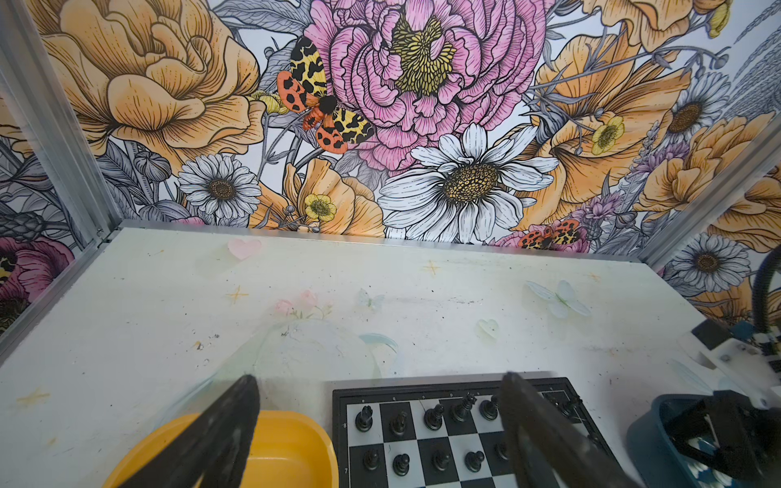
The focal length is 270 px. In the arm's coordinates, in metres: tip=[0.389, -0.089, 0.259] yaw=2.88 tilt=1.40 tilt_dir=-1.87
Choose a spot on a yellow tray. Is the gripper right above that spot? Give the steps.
Yellow tray: pixel (291, 460)
Going straight down, the gripper lands: below the picture
Error right in the picture ≈ -0.040 m
Error up in the picture ≈ 0.046 m
Picture right, in the arm's axes = (cos(yaw), sin(yaw)) = (cos(2.88), sin(2.88)) = (-0.966, 0.259)
Picture up, in the arm's axes = (-sin(yaw), cos(yaw)) = (-0.259, -0.966)
Move = error right × picture right + error up × picture up = -0.040 × (-0.966, 0.259) + 0.046 × (-0.259, -0.966) = (0.027, -0.055) m
Target = tip + move = (0.389, -0.089) + (0.027, -0.055) = (0.416, -0.144) m
Length of the move = √(0.027² + (-0.055)²) = 0.061 m
Lined up (within 0.02 m)? 0.061 ≥ 0.02, so no
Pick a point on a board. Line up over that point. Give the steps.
Board: pixel (476, 434)
Going straight down, the gripper lands: below the picture
Error right in the picture ≈ 0.152 m
Error up in the picture ≈ 0.074 m
Picture right, in the arm's axes = (cos(yaw), sin(yaw)) = (cos(2.88), sin(2.88)) = (-0.966, 0.259)
Picture up, in the arm's axes = (-sin(yaw), cos(yaw)) = (-0.259, -0.966)
Move = error right × picture right + error up × picture up = 0.152 × (-0.966, 0.259) + 0.074 × (-0.259, -0.966) = (-0.166, -0.032) m
Target = tip + move = (0.389, -0.089) + (-0.166, -0.032) = (0.223, -0.121) m
Length of the move = √((-0.166)² + (-0.032)²) = 0.169 m
Lined up before moving (within 0.02 m)? 0.169 ≥ 0.02, so no
